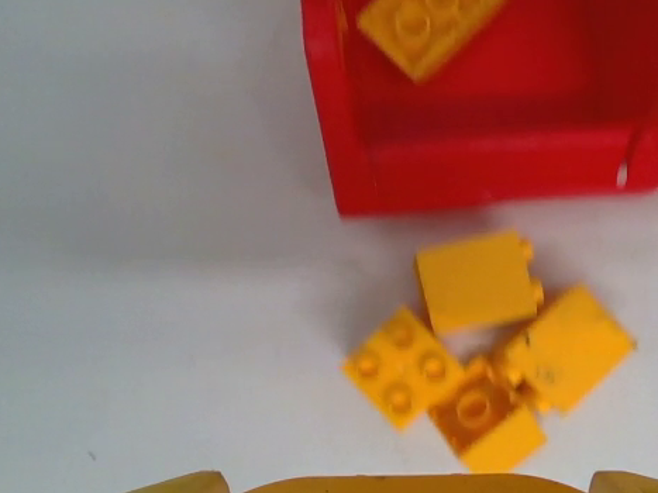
(1) Would the right arm have the shorter reach to the yellow-orange lego at <488, 426>, if arms stood at the photo's left and right edges?
Solution: yes
(2) Trimming the picture strip by strip from its bottom, does the yellow lego at <478, 283> survive longer than the yellow-orange lego at <488, 426>?
Solution: yes
